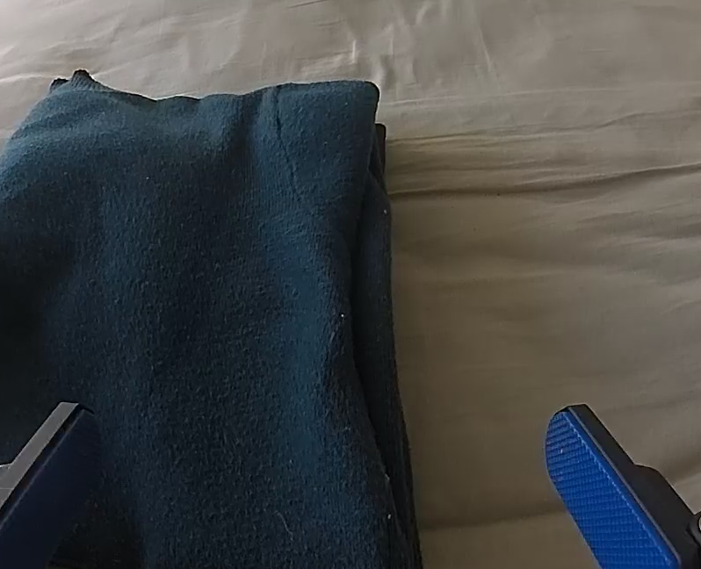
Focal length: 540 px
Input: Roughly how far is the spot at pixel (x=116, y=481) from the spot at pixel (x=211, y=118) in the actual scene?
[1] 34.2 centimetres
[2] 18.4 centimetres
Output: [2]
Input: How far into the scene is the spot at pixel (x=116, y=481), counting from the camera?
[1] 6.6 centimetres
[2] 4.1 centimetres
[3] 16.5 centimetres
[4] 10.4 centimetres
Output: [3]
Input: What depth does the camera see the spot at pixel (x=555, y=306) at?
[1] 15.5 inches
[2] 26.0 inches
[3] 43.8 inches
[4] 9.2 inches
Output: [4]
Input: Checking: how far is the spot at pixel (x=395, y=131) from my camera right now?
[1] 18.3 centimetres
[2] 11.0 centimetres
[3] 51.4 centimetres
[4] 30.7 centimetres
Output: [4]
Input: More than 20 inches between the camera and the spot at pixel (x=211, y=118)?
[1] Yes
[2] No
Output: [2]
